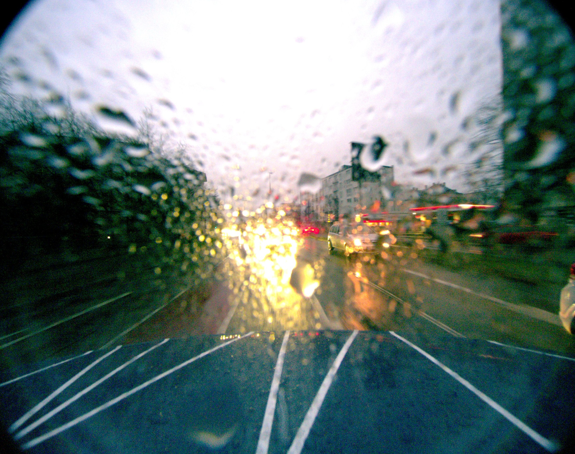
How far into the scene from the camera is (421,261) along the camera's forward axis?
10.7m

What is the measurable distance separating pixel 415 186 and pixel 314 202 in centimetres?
6652

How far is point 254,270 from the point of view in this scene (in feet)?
25.6

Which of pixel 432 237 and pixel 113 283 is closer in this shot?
pixel 113 283

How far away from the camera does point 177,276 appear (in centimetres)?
724

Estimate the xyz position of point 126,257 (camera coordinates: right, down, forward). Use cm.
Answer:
(-998, 171, 1243)

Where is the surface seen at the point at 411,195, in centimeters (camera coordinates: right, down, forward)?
(680, -188, 1115)

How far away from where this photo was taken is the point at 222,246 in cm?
1874

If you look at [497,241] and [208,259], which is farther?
[497,241]

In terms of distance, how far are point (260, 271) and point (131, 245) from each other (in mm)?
11657

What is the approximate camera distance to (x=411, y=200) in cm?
1116

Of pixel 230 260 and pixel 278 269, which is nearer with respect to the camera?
pixel 230 260

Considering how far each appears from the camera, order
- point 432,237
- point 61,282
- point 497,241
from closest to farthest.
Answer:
point 61,282, point 432,237, point 497,241

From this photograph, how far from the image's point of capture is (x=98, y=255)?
36.1ft

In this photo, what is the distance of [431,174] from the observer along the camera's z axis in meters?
10.3

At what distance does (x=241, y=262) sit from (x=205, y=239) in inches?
831

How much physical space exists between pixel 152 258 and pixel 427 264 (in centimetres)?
1547

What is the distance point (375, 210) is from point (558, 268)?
9.74 m

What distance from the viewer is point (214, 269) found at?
8357 mm

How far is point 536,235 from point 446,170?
29.7 ft

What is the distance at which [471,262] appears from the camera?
21.6ft

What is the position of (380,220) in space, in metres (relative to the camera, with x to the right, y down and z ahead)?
(5.27, -0.51, 11.55)

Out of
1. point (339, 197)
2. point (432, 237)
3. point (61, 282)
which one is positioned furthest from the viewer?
point (339, 197)
